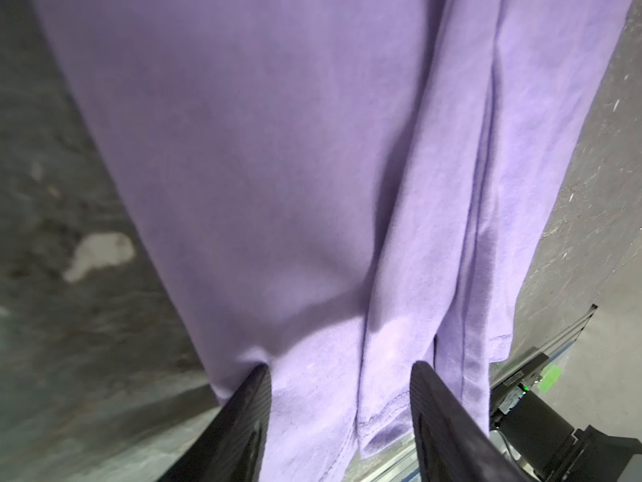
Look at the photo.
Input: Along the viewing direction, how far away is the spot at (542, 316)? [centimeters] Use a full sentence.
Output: The distance between the lens and the spot at (542, 316) is 27 centimeters.
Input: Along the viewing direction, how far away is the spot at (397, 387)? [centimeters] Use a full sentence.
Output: The distance between the lens and the spot at (397, 387) is 14 centimeters.
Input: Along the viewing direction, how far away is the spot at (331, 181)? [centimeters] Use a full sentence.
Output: The distance between the lens and the spot at (331, 181) is 7 centimeters.
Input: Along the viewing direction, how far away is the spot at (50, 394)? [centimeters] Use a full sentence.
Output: The distance between the lens and the spot at (50, 394) is 6 centimeters.
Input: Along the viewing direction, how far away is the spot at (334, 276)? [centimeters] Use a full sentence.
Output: The distance between the lens and the spot at (334, 276) is 9 centimeters.
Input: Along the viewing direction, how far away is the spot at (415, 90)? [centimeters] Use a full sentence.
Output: The distance between the lens and the spot at (415, 90) is 7 centimeters.
